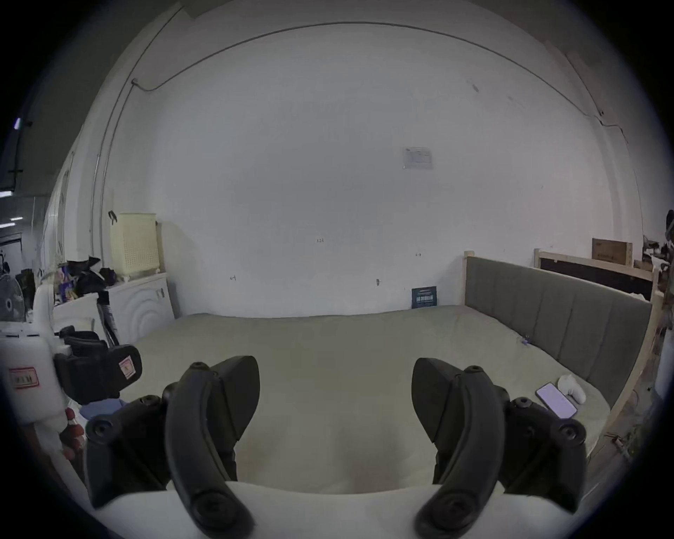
The photo places the spot at pixel x=317, y=115 at a depth of 108.7 centimeters.
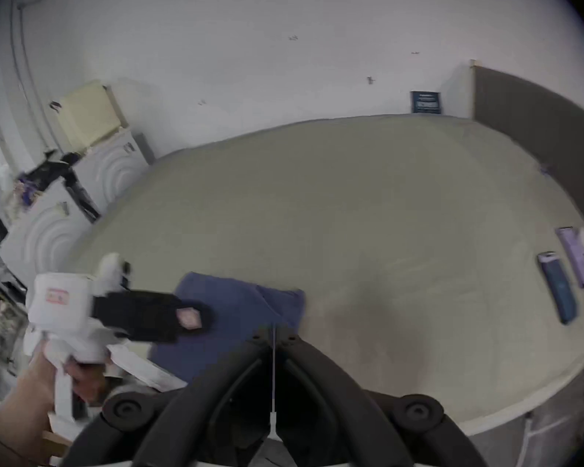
The photo places the spot at pixel x=138, y=190 at a depth of 91.8 centimeters.
